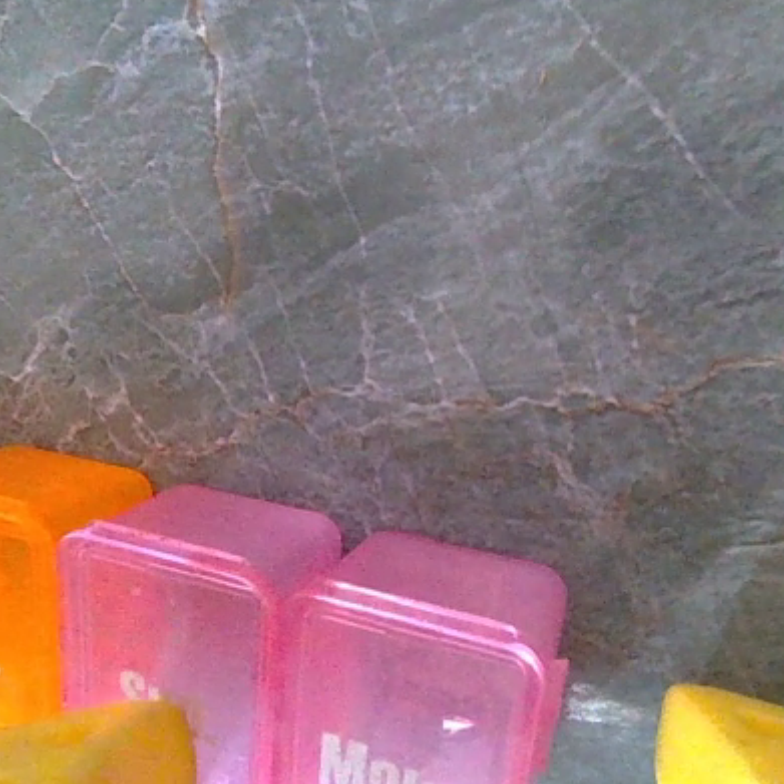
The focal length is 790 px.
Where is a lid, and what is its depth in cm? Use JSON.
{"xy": [420, 700], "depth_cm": 7.9}
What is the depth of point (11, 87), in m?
0.103
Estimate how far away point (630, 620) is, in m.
0.094
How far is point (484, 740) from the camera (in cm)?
7.8
